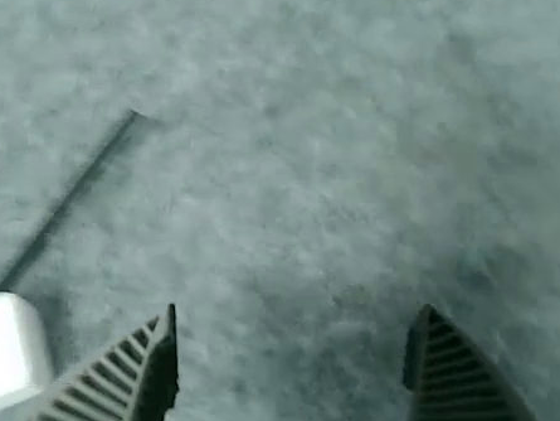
Let me check the distance from the point at x=252, y=101 to the grey desk at x=361, y=110.
a) 3.9 centimetres b) 8.2 centimetres
a)
In this image, which is closer: the point at x=252, y=101 or the point at x=539, y=335?
a) the point at x=539, y=335 b) the point at x=252, y=101
a)
Out of the point at x=317, y=320 and the grey desk at x=361, y=110, which is closer in?
a) the point at x=317, y=320 b) the grey desk at x=361, y=110
a)
Which is nearer to the camera, would you say: the point at x=452, y=318 or the point at x=175, y=156?
a) the point at x=175, y=156 b) the point at x=452, y=318
b)
Is the point at x=266, y=317 at less than 11 centimetres from the camera?
a) No b) Yes
a)
